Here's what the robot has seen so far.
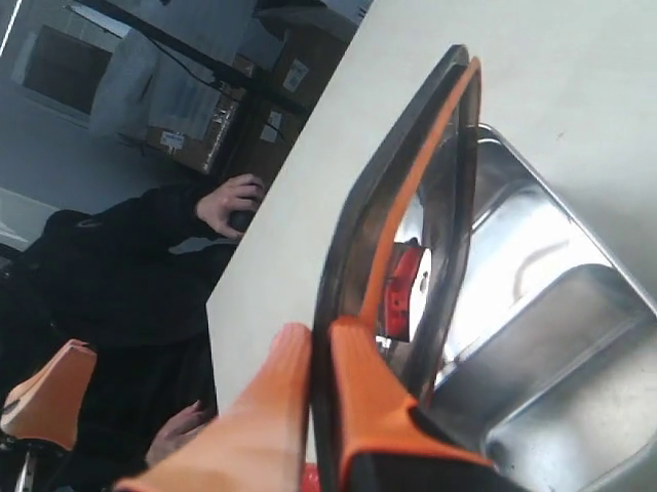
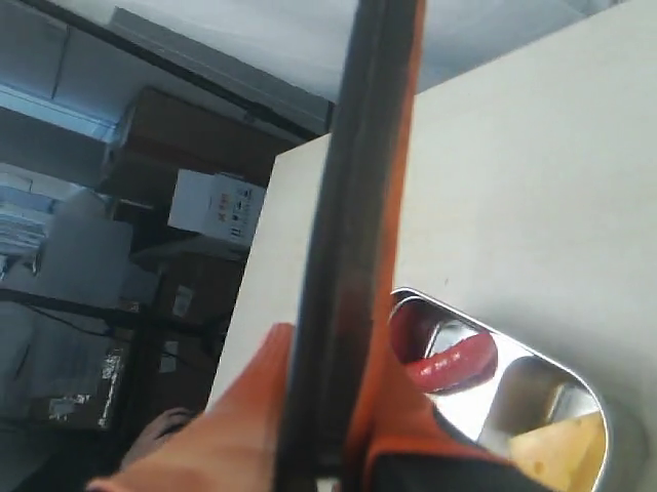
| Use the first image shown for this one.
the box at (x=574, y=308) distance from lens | 244 mm |
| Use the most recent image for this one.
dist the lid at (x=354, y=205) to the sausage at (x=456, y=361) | 370 mm |
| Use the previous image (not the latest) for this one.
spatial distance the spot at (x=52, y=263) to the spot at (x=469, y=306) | 925 mm |
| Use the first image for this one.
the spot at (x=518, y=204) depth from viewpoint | 348 mm |
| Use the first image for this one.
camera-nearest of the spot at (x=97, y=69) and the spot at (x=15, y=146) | the spot at (x=15, y=146) |
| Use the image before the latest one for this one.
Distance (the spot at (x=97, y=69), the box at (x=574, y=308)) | 2742 mm |
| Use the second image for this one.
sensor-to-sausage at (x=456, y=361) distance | 407 mm |
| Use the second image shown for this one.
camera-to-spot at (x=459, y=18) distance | 572 mm |
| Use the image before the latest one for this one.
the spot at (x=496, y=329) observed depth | 260 mm |
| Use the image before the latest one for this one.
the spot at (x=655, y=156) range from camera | 280 mm |
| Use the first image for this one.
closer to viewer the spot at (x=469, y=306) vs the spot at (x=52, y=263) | the spot at (x=469, y=306) |
